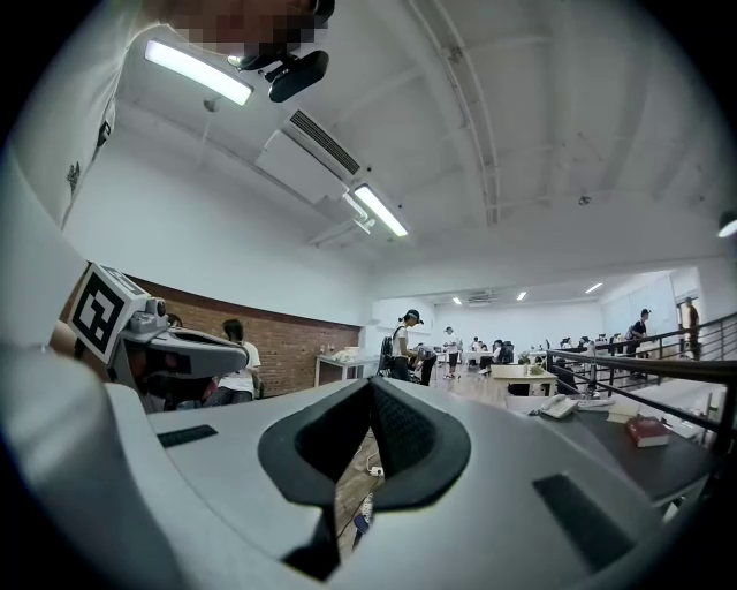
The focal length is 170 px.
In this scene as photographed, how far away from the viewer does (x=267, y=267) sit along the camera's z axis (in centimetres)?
248.4

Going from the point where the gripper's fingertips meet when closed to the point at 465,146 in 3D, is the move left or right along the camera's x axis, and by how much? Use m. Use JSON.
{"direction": "right", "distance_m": 1.229}

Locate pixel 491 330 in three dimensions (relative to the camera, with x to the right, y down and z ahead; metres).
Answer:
(4.453, 1.365, 5.704)

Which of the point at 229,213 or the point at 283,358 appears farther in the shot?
the point at 283,358

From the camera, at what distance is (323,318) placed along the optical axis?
3269mm

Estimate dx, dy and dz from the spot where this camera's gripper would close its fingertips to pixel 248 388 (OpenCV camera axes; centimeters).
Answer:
(-123.0, 90.3, 129.9)

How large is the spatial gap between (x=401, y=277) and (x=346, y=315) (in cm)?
154.7

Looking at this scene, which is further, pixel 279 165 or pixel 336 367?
pixel 336 367

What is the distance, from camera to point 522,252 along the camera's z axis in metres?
2.606

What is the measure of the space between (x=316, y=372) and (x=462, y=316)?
224.22 inches

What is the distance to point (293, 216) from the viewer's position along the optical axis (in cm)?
284.0

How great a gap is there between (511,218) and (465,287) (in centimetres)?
172.4

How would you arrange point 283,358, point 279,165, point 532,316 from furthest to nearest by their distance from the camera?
point 532,316 → point 283,358 → point 279,165

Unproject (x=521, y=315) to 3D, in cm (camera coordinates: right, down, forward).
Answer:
(546.7, 79.1, 522.2)

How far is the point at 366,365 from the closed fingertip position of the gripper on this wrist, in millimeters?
4366

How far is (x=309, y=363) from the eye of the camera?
3.054m

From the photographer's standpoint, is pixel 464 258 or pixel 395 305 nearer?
pixel 464 258

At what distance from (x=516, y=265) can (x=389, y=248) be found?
277.1cm

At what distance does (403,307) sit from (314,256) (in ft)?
12.582

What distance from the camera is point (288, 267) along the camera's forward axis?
276.5 cm

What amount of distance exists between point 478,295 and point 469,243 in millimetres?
3279

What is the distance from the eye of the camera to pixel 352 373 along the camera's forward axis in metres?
3.956

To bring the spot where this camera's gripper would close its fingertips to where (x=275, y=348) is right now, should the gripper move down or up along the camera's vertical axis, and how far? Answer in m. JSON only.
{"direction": "down", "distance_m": 0.851}

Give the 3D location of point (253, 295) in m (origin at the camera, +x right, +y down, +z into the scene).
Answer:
(-1.736, 0.030, 2.289)

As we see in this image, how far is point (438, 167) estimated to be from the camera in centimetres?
210.1

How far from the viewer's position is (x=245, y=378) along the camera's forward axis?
1.491m

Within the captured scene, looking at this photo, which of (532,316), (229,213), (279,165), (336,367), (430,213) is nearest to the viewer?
(279,165)
